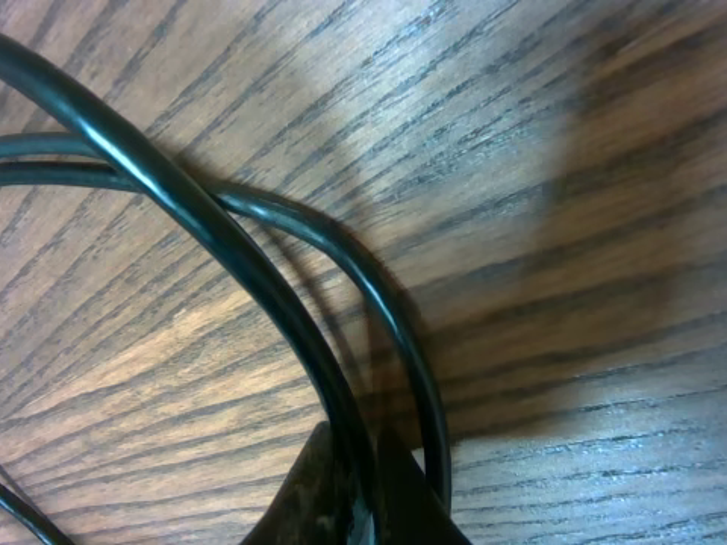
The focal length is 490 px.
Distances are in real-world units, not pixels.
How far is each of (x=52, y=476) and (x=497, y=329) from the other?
5.99 inches

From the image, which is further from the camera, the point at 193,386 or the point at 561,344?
the point at 193,386

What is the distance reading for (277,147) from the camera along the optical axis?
8.5cm

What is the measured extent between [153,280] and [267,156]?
0.042m

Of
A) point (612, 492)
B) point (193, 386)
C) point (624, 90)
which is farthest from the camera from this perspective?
point (193, 386)

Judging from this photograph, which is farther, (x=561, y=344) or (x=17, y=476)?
(x=17, y=476)

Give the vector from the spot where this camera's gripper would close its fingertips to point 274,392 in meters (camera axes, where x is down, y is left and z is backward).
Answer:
(-0.008, 0.020, -0.012)

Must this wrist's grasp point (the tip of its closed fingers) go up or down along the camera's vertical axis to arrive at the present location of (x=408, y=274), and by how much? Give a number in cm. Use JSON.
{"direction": "up", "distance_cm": 3.4}

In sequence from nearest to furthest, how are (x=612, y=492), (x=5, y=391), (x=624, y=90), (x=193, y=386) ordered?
1. (x=624, y=90)
2. (x=612, y=492)
3. (x=193, y=386)
4. (x=5, y=391)

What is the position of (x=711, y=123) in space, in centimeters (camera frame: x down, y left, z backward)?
(-1.9, -4.5, -6.2)

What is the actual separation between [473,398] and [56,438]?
0.128 m

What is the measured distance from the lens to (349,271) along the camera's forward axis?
87 millimetres

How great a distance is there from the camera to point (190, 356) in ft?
0.370

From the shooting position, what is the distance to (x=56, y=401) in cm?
13.9

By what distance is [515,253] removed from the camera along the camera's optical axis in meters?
0.077

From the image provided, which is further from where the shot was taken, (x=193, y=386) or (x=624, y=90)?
(x=193, y=386)

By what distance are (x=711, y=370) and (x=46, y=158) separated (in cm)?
13.0

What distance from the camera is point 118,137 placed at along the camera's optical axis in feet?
0.231

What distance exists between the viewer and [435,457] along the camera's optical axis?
9.3 centimetres

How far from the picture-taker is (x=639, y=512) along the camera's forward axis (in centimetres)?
8.7

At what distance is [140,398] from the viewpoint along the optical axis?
12.5cm

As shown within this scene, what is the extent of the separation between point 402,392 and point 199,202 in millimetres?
51

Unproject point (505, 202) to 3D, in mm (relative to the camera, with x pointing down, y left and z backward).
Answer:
(-11, -22, -75)

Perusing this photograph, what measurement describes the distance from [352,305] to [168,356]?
5.1cm

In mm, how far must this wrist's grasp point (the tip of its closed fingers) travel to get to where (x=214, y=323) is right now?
42

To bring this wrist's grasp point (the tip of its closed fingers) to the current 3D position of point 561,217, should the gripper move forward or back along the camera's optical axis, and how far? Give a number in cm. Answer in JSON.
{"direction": "back", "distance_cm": 2.2}

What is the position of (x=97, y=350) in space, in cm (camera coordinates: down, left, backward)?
(2.0, 6.7, -12.4)
